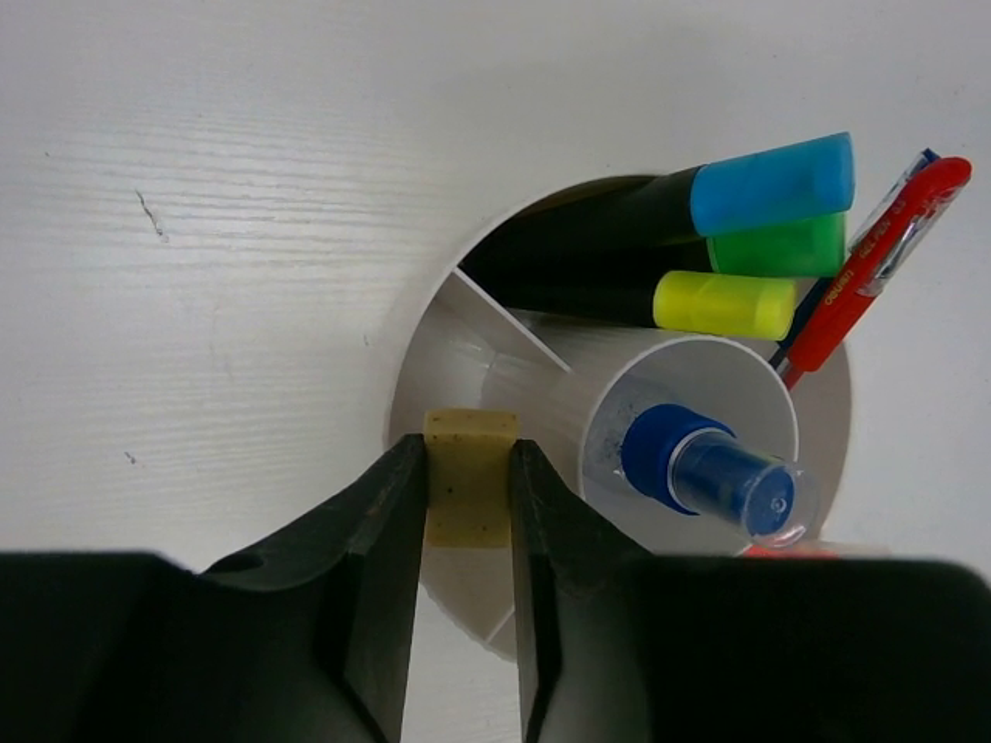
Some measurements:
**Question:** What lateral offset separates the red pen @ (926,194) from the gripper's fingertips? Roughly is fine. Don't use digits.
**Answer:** One hundred five millimetres right.

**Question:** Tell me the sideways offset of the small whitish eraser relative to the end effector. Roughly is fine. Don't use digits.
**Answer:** One millimetre right.

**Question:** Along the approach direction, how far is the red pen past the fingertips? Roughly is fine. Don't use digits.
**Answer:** Thirty-eight millimetres.

